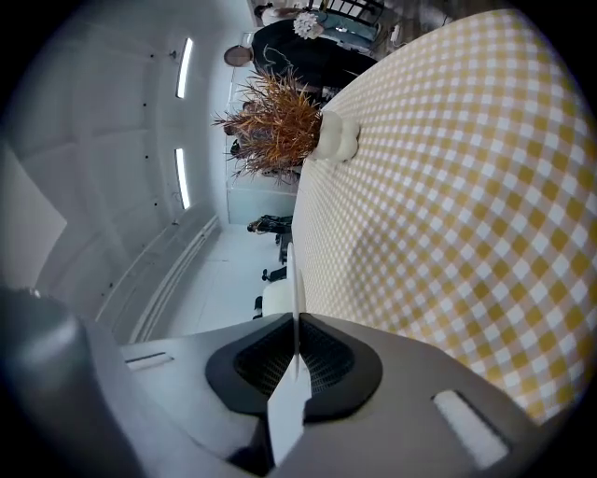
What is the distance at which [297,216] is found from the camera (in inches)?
36.64

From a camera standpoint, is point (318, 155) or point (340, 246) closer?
point (318, 155)

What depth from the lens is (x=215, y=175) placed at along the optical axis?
10.197ft

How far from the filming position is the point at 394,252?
0.15 m

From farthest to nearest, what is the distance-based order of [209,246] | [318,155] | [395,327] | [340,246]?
[209,246], [340,246], [318,155], [395,327]

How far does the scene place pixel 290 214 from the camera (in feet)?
12.85

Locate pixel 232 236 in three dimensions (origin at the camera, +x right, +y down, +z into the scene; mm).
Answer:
(-1897, -127, 3791)

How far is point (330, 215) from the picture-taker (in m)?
0.37

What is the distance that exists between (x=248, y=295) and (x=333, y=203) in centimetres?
265.0

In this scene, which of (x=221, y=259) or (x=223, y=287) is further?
(x=221, y=259)

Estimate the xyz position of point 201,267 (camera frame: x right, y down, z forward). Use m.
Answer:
(-2.225, 0.602, 2.822)

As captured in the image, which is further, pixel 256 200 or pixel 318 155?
pixel 256 200

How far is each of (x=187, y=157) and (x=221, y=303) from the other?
3.57 m

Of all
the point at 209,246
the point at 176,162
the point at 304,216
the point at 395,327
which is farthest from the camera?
the point at 209,246

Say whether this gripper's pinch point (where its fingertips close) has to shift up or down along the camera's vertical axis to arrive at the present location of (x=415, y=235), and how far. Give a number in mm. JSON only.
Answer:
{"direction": "up", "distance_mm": 59}

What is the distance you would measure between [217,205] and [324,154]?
13.612 ft

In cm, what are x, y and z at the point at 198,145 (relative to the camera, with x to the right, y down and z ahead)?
(-245.4, -233.1, 259.2)

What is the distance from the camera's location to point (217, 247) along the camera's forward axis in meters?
3.40

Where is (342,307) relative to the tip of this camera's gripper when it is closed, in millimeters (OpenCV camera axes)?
(94, 80, 154)

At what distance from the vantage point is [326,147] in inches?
9.11

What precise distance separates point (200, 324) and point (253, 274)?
1.42m

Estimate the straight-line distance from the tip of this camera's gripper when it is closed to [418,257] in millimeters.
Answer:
136

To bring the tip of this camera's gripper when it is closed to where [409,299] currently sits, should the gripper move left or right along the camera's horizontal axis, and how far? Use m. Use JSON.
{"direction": "right", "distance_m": 0.126}

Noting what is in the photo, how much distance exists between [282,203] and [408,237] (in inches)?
147.68

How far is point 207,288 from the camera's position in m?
2.43

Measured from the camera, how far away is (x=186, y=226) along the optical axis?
9.732ft

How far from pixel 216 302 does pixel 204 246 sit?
5.951 ft
